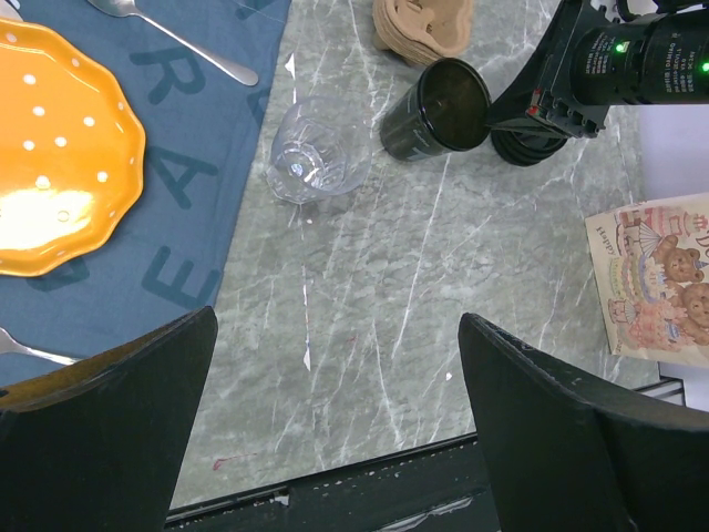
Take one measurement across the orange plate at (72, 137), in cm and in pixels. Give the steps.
Physical span ≈ 16.8 cm
Edges: (73, 47), (73, 257)
Span in the image = 257 - 47 = 210 px
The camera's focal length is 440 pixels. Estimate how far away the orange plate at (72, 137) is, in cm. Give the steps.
Depth = focal length · physical span / span in the image = 440 · 16.8 / 210 = 35.2 cm
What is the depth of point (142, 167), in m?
0.358
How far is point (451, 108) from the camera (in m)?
0.438
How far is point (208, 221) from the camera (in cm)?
40.0
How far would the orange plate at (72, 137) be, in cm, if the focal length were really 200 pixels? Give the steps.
Depth = focal length · physical span / span in the image = 200 · 16.8 / 210 = 16.0 cm
